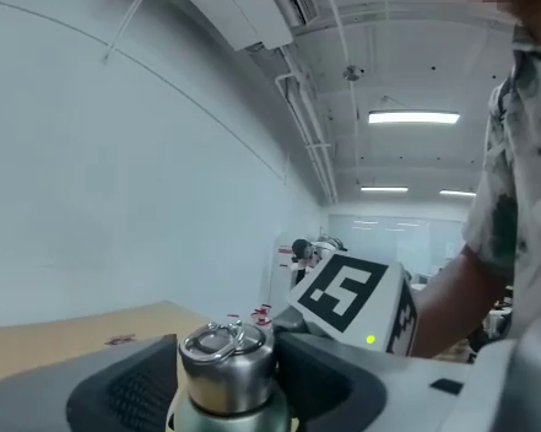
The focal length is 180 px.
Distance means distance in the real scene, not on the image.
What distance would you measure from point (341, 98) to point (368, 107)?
53.3 centimetres

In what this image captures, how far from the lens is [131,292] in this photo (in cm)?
74.3

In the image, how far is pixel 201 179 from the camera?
1.322 metres

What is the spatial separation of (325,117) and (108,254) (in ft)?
14.466

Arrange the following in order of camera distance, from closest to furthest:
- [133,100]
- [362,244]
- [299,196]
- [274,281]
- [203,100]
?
[133,100], [203,100], [274,281], [299,196], [362,244]

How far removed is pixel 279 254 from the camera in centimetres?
264.0

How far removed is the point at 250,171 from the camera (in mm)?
2059

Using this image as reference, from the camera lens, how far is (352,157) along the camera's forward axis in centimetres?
540.1

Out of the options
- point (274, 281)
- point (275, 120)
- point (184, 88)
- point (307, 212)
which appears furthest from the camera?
point (307, 212)

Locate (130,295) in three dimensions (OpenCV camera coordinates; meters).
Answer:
(-0.725, 0.407, 0.734)

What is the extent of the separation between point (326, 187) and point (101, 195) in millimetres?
5021

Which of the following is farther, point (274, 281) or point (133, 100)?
point (274, 281)

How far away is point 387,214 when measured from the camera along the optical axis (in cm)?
577.8

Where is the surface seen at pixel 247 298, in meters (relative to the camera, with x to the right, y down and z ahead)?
(-0.237, 0.914, 1.900)

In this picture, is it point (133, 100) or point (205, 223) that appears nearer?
point (133, 100)

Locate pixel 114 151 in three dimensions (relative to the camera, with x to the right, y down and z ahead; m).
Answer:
(-0.756, -0.357, 0.715)

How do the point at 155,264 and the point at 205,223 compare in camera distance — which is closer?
the point at 155,264

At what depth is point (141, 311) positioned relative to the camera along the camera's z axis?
707 millimetres

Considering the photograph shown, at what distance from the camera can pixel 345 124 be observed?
13.285 feet

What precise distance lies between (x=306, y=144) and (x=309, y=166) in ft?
7.016

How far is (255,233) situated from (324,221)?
186.49 inches

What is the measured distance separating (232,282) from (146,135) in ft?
4.595

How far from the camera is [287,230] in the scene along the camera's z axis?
3.215m
